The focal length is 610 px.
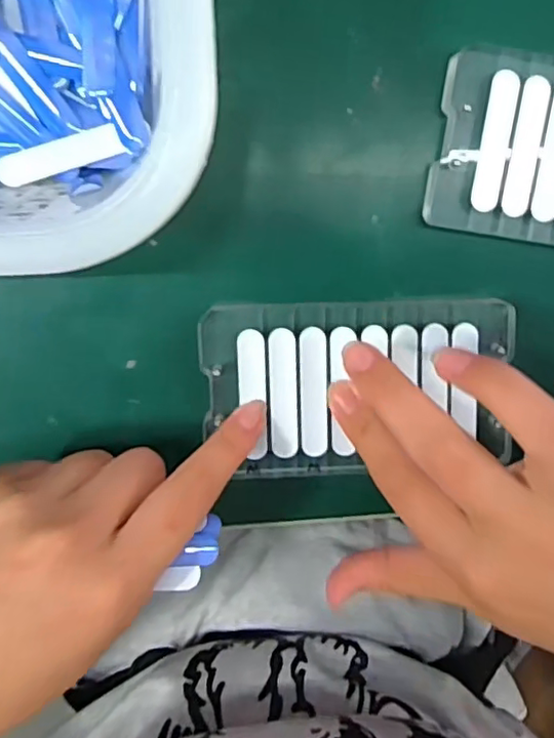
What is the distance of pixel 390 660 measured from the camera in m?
0.325

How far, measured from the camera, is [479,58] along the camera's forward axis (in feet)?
0.691

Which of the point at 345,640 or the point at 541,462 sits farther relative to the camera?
the point at 345,640

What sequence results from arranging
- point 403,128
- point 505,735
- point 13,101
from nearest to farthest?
point 13,101, point 403,128, point 505,735

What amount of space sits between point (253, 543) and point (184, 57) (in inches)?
10.86

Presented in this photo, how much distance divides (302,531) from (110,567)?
0.171 metres

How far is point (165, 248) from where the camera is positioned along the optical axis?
0.785 ft

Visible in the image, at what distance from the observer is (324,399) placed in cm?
24.2

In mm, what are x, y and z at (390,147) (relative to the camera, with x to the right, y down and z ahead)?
(45, -88, 230)

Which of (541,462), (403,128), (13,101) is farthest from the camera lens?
(403,128)

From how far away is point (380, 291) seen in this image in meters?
0.244

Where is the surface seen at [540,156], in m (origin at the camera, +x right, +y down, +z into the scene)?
(0.100, -0.081, 0.217)

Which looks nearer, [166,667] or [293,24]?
[293,24]

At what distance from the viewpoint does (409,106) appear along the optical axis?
0.225m

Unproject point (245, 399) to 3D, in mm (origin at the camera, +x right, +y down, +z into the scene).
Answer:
(-12, 11, 243)

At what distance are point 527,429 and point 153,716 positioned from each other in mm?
237

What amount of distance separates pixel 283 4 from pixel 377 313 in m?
0.119

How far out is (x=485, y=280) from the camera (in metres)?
0.242

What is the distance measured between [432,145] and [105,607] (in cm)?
19.8

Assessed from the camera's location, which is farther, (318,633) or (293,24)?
(318,633)

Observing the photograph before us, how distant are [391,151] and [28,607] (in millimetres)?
200

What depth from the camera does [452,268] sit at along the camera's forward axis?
24.2cm

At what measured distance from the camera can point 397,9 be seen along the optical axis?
21.6cm
